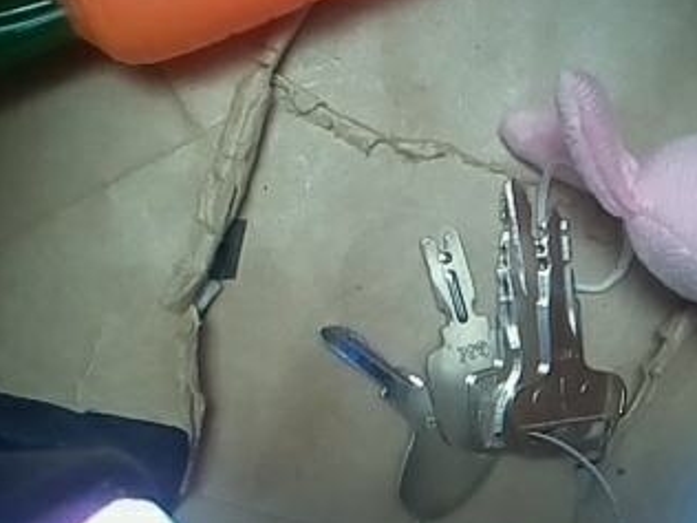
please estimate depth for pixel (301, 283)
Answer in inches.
Approximately 6.6 inches.
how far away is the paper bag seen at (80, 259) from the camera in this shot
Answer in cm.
Approximately 16.7 centimeters.
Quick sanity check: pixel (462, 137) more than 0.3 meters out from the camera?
No.
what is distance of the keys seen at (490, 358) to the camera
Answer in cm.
Approximately 16.6 centimeters.
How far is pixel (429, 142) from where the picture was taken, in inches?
Approximately 6.5 inches.
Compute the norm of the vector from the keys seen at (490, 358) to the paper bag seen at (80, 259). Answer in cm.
Approximately 9.5 centimeters.
